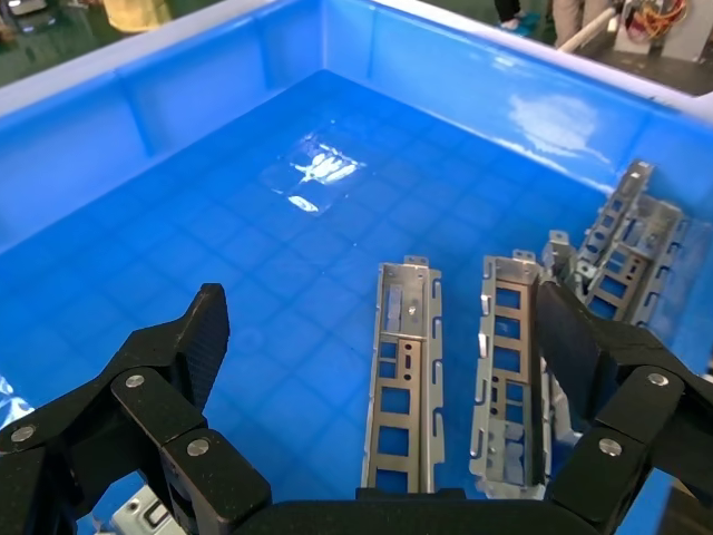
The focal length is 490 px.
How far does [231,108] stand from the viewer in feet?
1.335

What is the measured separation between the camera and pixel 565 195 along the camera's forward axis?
364 millimetres

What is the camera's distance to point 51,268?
304mm

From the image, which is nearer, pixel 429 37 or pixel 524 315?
pixel 524 315

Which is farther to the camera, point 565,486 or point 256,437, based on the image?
point 256,437

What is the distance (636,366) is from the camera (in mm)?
110

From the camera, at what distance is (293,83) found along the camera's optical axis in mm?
452

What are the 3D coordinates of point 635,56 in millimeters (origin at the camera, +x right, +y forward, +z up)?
(744, 1297, 564)

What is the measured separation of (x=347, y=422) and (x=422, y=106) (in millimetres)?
295

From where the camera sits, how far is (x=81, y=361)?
0.262 m

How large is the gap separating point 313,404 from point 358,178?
0.183 meters

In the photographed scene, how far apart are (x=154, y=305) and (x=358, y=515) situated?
25.1 cm

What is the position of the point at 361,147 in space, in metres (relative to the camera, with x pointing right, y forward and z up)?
(0.004, 0.394, 0.097)

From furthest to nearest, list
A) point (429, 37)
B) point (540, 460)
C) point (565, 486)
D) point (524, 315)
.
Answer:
point (429, 37) → point (524, 315) → point (540, 460) → point (565, 486)

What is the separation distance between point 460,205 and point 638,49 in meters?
1.315

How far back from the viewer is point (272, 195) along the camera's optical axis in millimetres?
354

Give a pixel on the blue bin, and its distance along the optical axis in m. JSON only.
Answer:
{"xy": [157, 99], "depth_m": 0.350}

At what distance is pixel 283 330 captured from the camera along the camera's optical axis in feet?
0.920
